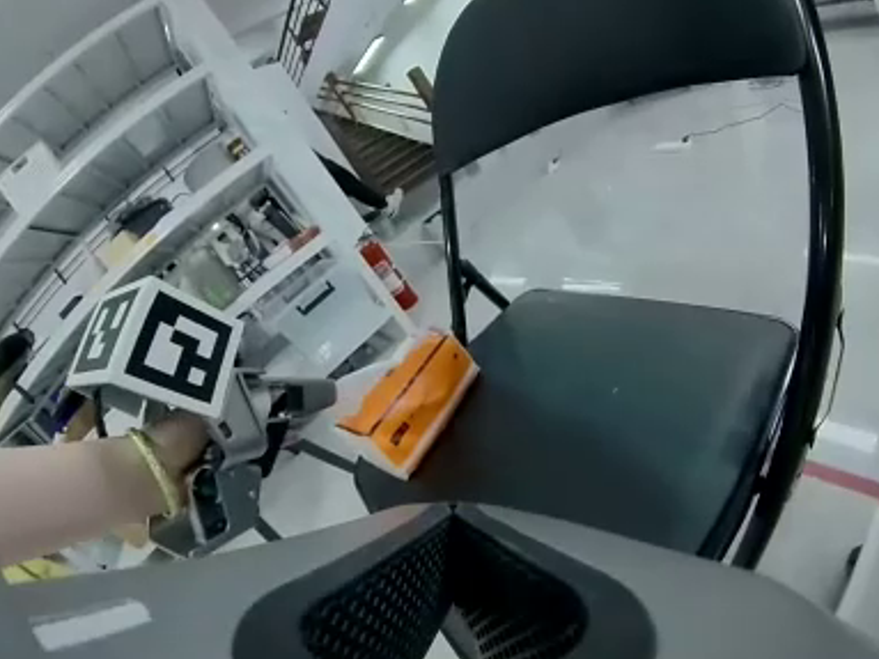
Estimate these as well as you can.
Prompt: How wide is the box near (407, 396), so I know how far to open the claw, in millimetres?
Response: 88

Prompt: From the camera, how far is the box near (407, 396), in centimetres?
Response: 35.7

